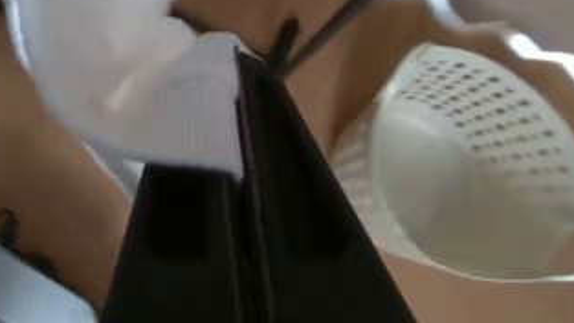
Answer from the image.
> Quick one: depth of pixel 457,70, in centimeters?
Its depth is about 123.1 cm.
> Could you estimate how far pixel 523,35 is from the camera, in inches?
About 60.2 in.
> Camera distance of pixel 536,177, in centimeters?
I'd estimate 131.8 cm.
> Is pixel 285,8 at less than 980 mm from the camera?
Nope.
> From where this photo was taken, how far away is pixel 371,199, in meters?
It's about 1.153 m away.
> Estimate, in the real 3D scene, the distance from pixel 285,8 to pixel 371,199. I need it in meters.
Roughly 0.529 m in a straight line.
